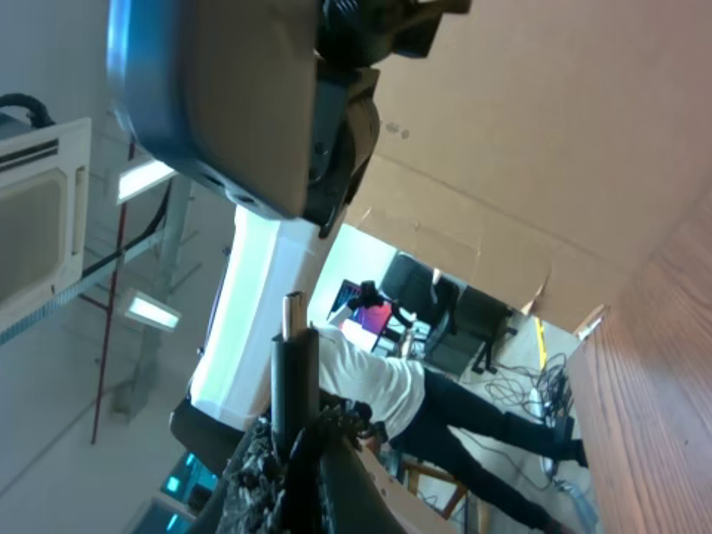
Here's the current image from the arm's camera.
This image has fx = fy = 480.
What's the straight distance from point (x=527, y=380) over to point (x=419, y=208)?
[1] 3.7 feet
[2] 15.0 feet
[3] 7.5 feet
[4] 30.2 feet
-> 3
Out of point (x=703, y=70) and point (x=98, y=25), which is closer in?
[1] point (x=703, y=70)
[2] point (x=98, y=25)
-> 1
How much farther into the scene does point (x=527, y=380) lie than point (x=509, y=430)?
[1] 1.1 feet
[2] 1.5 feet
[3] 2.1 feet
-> 3
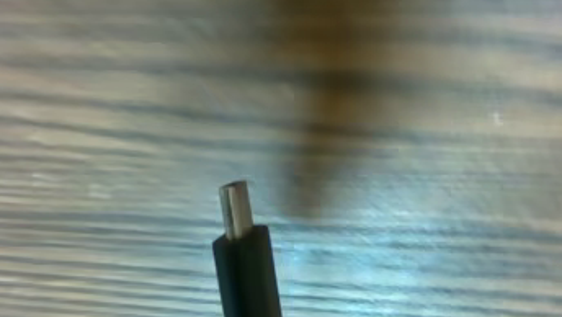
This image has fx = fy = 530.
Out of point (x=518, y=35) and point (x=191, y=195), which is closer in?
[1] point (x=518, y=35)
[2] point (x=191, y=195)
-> 1
